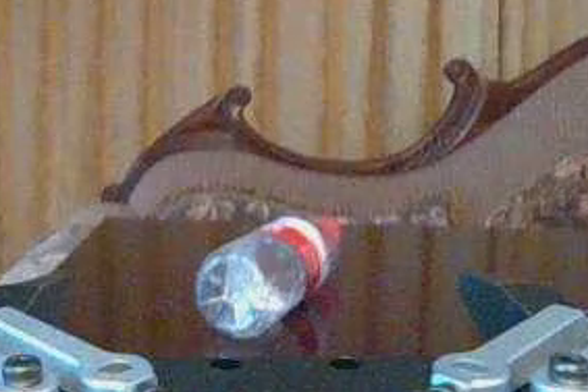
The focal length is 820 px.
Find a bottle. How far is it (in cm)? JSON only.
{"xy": [262, 272], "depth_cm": 56.0}
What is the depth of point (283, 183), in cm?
201.7
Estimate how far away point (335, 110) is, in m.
2.611
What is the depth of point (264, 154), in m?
2.076
